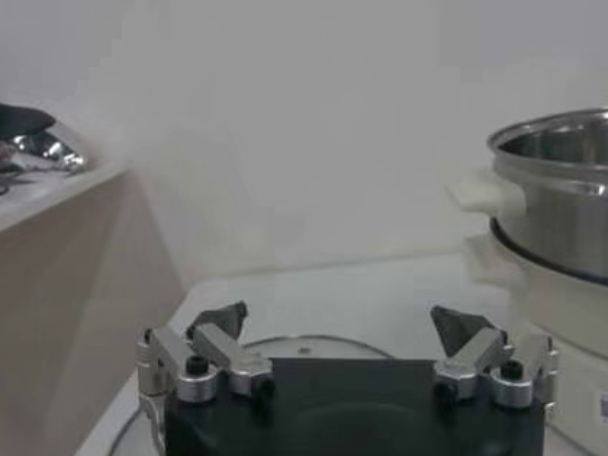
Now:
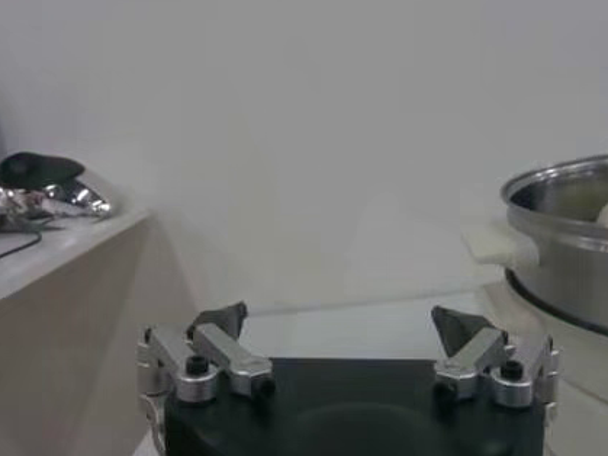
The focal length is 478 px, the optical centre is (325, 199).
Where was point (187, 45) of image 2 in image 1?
out of view
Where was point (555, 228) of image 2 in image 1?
[543, 173]
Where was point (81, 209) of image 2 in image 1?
[54, 163]
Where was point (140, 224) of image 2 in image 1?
[115, 178]
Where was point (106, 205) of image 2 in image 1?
[79, 159]
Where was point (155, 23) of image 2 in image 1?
out of view
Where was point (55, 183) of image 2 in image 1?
[24, 134]
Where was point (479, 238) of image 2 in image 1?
[464, 187]
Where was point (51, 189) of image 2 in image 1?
[20, 141]
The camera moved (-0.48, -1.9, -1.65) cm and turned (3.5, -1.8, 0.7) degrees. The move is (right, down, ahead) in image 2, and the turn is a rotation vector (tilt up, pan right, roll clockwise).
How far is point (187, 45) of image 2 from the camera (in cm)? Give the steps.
Same point in image 1: out of view, so can't triangulate
Depth ≈ 67.6 cm
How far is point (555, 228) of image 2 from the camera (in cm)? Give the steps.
Same point in image 1: (543, 173)
Lens distortion: small
With the camera's turn undone = (543, 173) rotated by (-3.5, 1.8, -0.7) degrees = (561, 199)
Shift in y = 199 − 228 = -29 px
Pixels from centre = 199 − 199 = 0 px
Depth = (focal length × move down − pixels from centre × move ahead) ÷ shift = (478 × (-1.9) − 0 × (-1.65)) ÷ (-29) = (-908.2 − 0) ÷ (-29) = -908.2 ÷ (-29) = 31.3 cm
